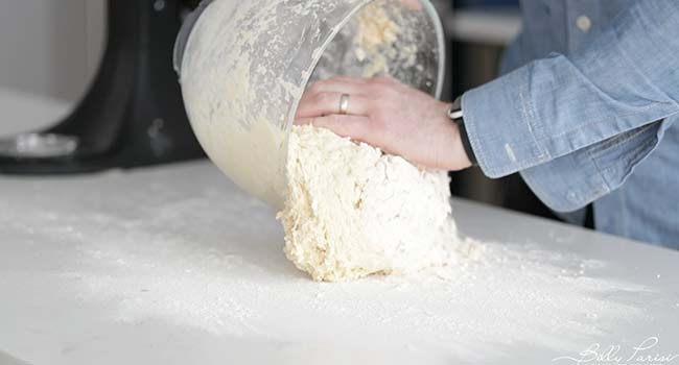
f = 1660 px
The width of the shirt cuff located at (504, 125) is 0.09 m.
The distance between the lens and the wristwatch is 1.63 m.
